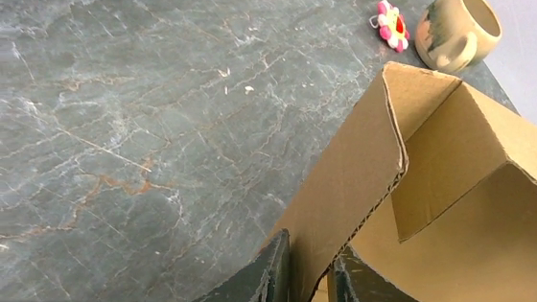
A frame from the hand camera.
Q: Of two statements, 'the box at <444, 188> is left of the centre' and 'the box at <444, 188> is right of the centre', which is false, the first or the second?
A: the first
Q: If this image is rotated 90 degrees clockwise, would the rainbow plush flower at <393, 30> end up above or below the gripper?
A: below
